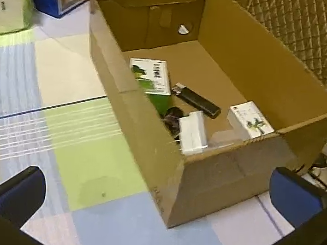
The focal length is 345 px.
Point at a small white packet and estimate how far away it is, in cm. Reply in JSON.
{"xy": [251, 119], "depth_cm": 47.2}
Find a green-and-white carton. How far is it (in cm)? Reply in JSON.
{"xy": [152, 75], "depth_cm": 49.6}
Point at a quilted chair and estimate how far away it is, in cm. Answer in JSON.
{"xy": [320, 1], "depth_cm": 81.7}
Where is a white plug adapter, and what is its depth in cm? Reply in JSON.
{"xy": [193, 132], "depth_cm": 39.5}
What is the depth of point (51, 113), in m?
0.48
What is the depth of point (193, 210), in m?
0.35
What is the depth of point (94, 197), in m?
0.39
